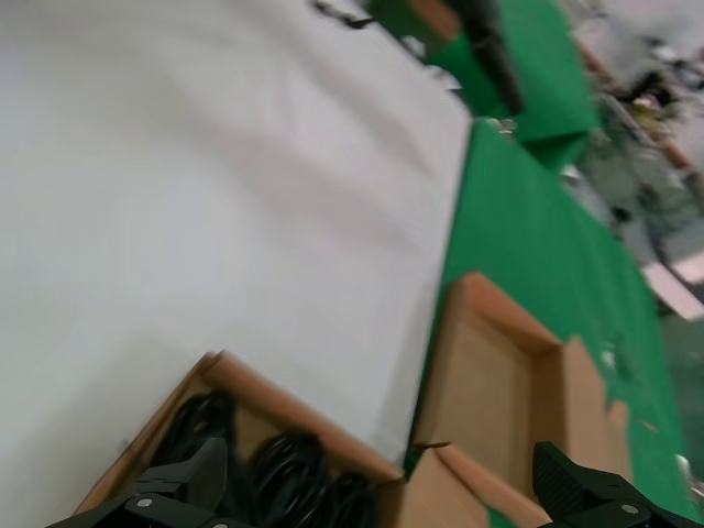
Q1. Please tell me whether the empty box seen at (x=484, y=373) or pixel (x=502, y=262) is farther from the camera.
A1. Pixel (x=502, y=262) is the more distant one.

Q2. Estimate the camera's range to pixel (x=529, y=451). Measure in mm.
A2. Close to 531 mm.

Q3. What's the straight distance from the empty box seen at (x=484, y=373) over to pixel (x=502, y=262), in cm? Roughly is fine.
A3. Straight line: 22 cm.

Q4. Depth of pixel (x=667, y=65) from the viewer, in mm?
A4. It's 4862 mm away.

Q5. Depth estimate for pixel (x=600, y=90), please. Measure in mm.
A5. It's roughly 5255 mm from the lens.

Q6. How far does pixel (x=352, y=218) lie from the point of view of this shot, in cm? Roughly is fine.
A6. Roughly 54 cm.

